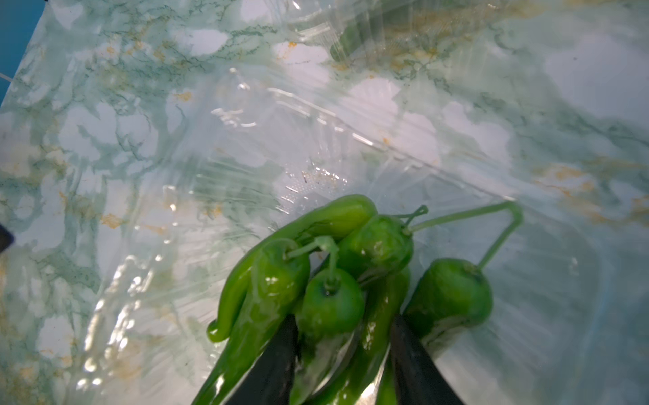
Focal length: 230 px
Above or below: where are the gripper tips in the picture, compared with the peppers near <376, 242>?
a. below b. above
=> a
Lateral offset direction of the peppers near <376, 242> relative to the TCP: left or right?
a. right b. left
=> a
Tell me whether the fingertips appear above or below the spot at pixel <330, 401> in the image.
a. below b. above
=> b
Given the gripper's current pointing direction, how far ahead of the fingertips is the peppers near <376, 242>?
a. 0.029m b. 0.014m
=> b
